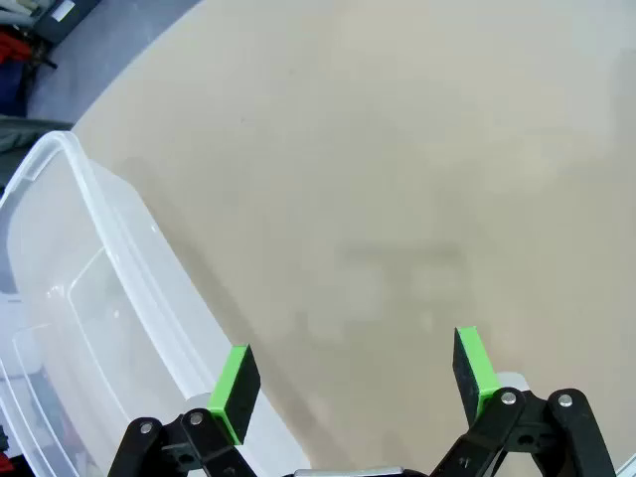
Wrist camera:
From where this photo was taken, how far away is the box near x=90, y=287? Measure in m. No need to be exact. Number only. 0.30
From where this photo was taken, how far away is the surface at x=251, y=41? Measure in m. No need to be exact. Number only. 0.29
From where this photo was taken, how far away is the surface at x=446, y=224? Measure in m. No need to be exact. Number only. 0.24
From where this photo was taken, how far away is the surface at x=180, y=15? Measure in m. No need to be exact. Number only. 1.49
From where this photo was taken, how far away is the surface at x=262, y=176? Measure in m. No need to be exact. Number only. 0.27
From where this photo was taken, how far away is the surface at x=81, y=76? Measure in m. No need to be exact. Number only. 1.62
